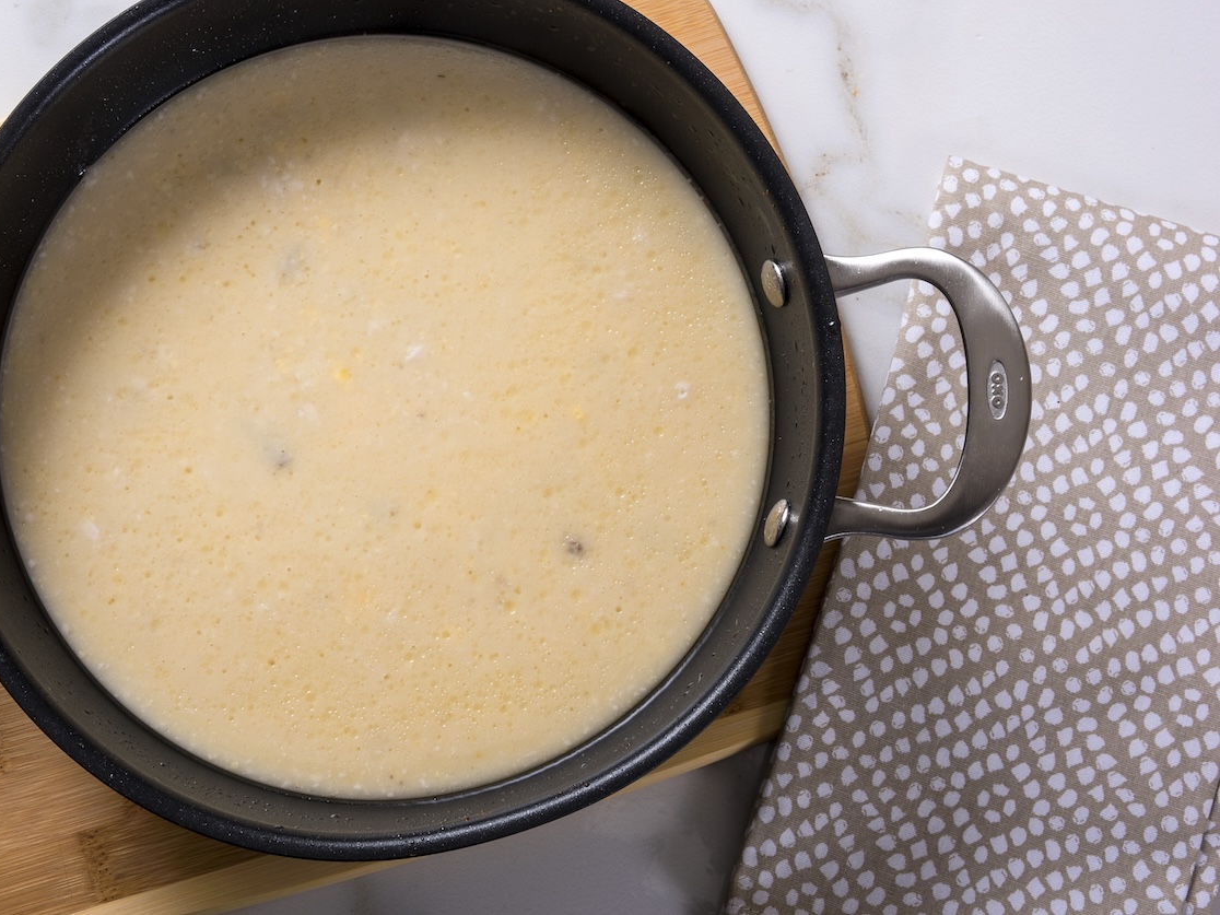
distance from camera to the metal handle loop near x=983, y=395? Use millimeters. 487
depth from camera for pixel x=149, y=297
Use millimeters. 523
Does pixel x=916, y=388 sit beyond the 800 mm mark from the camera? no
